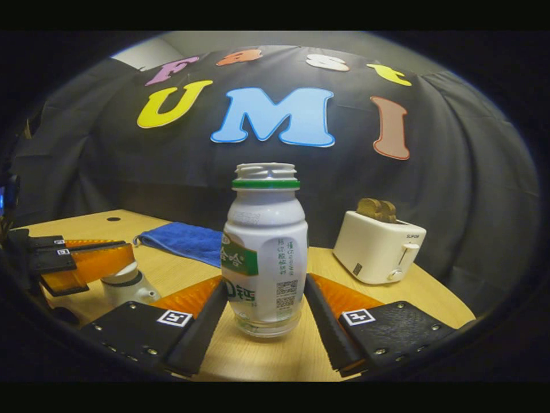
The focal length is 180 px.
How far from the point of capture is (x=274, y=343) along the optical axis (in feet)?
0.457

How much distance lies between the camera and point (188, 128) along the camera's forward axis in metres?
0.489

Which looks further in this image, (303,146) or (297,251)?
(303,146)

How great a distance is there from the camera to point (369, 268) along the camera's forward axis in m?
0.280

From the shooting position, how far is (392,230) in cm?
26.2

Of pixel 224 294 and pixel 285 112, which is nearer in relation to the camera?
pixel 224 294

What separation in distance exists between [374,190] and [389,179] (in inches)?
3.07

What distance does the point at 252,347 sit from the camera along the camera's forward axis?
128 mm

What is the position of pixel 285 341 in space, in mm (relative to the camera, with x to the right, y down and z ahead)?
(20, 182, 144)

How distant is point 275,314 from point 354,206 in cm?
44.0

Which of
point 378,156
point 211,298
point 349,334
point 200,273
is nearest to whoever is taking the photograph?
point 349,334

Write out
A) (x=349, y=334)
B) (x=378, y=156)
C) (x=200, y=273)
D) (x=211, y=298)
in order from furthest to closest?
1. (x=378, y=156)
2. (x=200, y=273)
3. (x=211, y=298)
4. (x=349, y=334)

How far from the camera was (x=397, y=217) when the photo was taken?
0.452m

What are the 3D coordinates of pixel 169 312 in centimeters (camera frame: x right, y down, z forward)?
(-5.2, 6.1, 5.9)

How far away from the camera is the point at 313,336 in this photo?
15.3 centimetres

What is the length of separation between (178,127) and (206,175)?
262mm

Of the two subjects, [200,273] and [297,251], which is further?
[200,273]

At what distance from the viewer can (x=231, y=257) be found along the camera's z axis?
10.1 centimetres

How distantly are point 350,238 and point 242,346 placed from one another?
33.7cm

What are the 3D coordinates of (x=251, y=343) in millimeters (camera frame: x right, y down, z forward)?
(-21, 177, 134)

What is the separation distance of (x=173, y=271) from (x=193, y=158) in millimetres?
408

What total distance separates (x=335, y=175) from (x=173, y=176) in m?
0.529

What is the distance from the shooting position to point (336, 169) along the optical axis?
461mm
